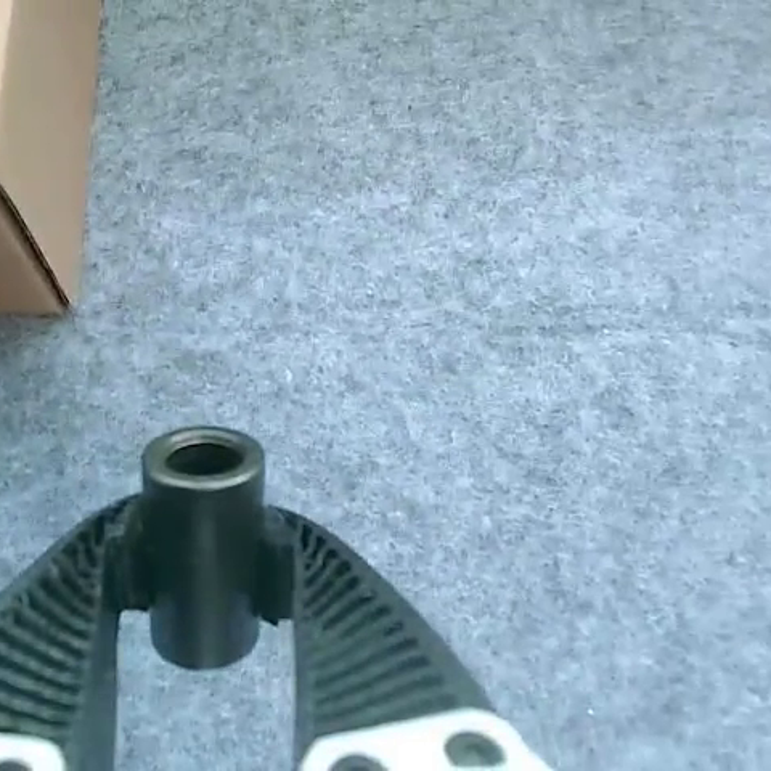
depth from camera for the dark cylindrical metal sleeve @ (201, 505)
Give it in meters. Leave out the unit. 0.105
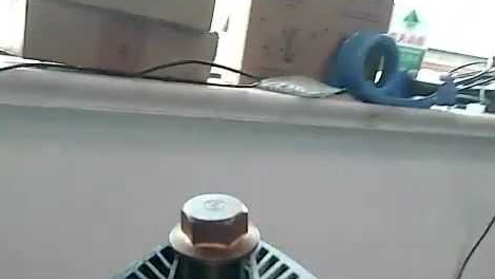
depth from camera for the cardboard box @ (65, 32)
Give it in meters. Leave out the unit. 0.379
